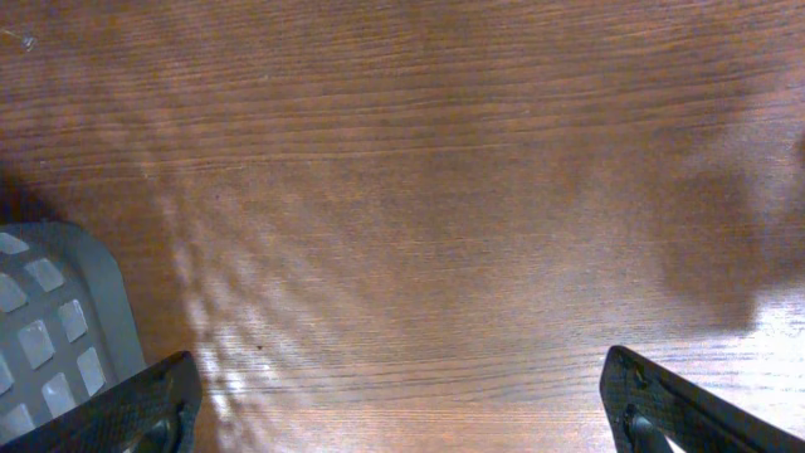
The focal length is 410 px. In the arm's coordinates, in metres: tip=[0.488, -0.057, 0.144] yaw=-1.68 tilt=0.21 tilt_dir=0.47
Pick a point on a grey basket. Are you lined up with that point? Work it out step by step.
Grey basket: pixel (71, 351)
Going straight down, the gripper lands at: (432, 214)
Gap right in the image ≈ -0.192 m
Gap up in the image ≈ -0.070 m
Image right, in the arm's axes = (cos(yaw), sin(yaw)) = (cos(-1.68), sin(-1.68)) = (-0.109, -0.994)
Image up, in the arm's axes = (-sin(yaw), cos(yaw)) = (0.994, -0.109)
Move = gap right · image right + gap up · image up = -0.192 · (-0.109, -0.994) + (-0.070) · (0.994, -0.109) = (-0.049, 0.198) m
Target = tip + move = (0.488, -0.057) + (-0.049, 0.198) = (0.439, 0.141) m
Distance to move = √((-0.049)² + 0.198²) = 0.204 m
Lined up (within 0.02 m)? 0.204 ≥ 0.02, so no
